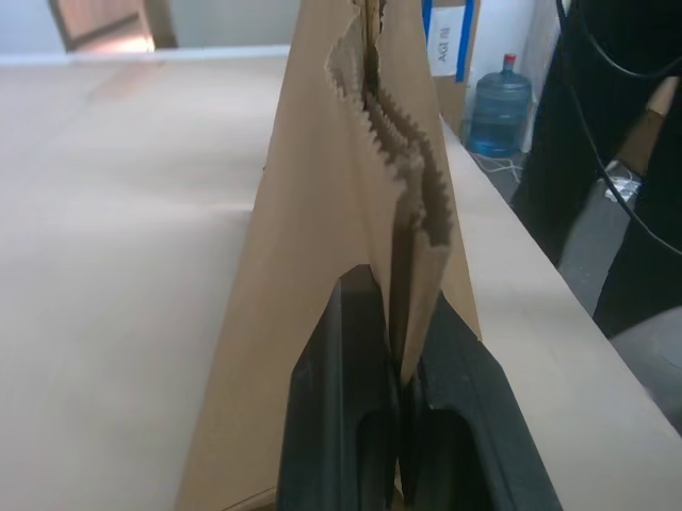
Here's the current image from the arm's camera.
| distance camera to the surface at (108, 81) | 54.0 cm |
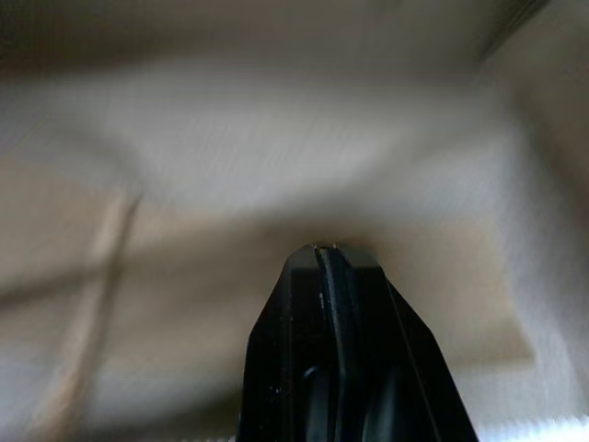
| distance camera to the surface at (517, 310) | 9.5 cm |
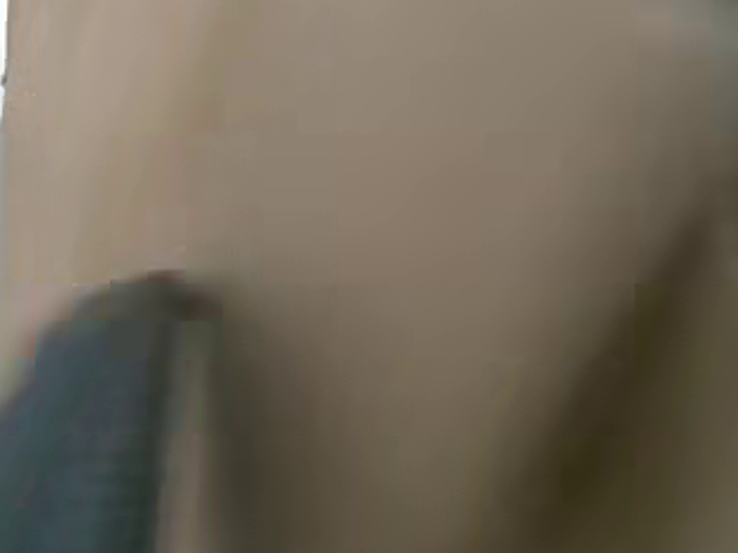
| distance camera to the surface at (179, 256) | 9.8 cm |
